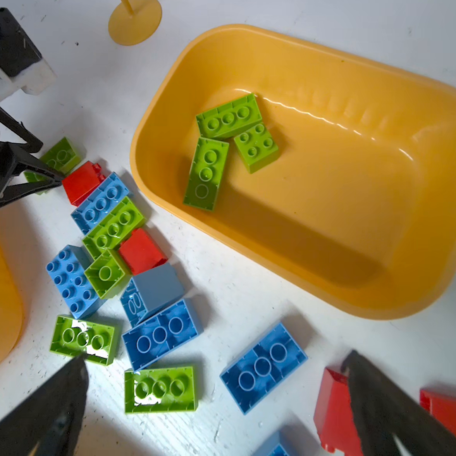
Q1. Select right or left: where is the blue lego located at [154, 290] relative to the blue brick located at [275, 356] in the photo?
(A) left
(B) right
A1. (A) left

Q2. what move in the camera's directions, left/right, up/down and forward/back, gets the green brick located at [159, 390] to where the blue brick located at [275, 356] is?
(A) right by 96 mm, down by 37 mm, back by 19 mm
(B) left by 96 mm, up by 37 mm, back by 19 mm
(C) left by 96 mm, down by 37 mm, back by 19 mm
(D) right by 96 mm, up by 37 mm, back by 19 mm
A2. (D) right by 96 mm, up by 37 mm, back by 19 mm

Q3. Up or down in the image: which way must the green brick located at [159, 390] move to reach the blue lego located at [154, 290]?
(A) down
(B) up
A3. (B) up

